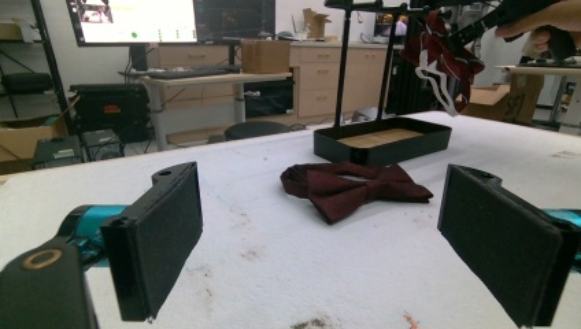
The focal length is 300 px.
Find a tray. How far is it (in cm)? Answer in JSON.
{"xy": [372, 137], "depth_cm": 45.6}
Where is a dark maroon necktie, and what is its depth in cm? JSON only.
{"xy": [317, 181], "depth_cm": 27.4}
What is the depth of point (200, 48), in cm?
237.6
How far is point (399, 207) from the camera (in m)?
0.274
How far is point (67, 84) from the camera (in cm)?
245.7
